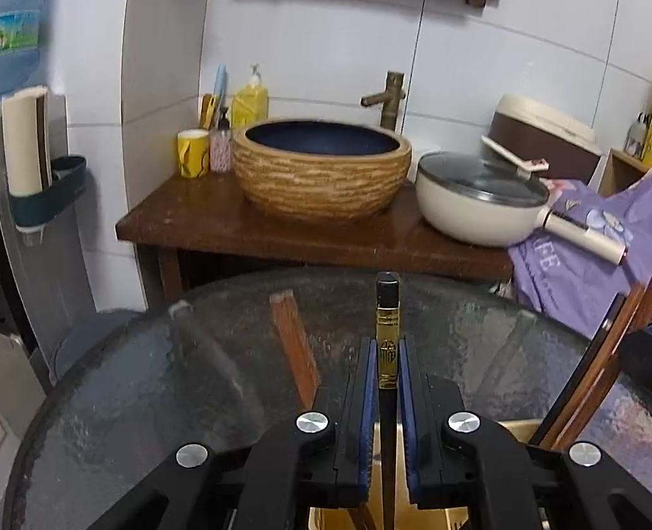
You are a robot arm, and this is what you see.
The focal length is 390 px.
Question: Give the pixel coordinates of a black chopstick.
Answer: column 387, row 326

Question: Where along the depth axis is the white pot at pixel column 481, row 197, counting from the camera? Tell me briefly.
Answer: 653 millimetres from the camera.

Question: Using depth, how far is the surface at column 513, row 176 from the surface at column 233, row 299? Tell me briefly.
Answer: It comes to 605 millimetres.

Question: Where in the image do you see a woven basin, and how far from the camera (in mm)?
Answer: column 323, row 165, 660 millimetres

